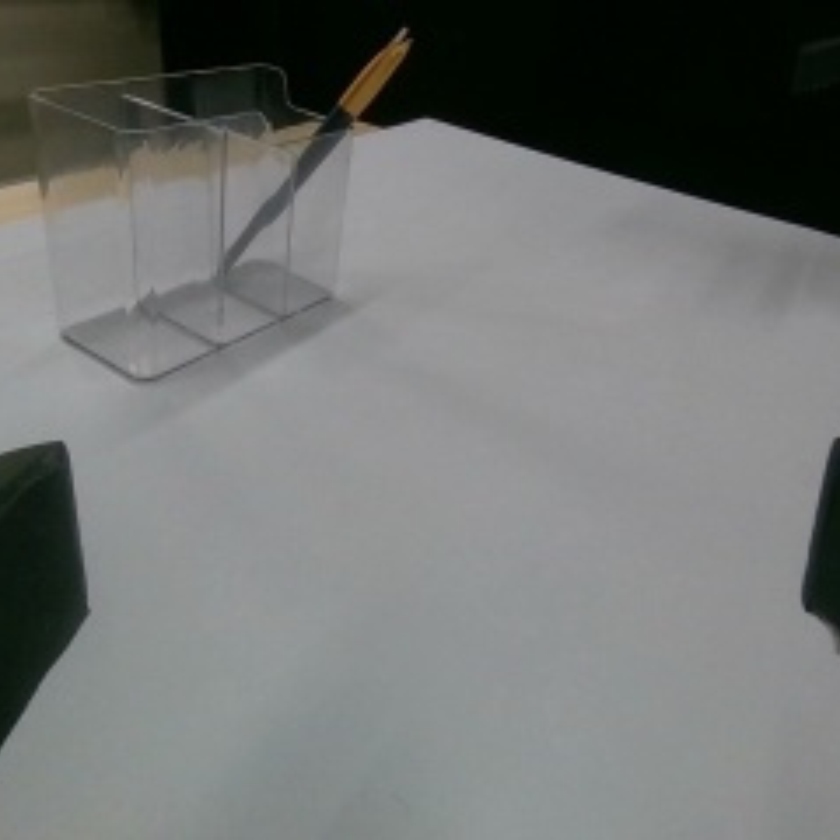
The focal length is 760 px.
> Compared to 8 centimetres, is the organiser wider? (Y/N)
Y.
